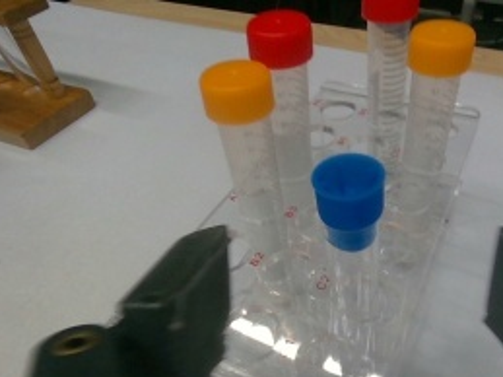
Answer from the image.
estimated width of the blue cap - 1.4 cm
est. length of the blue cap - 2.2 cm
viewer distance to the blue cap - 9.5 cm
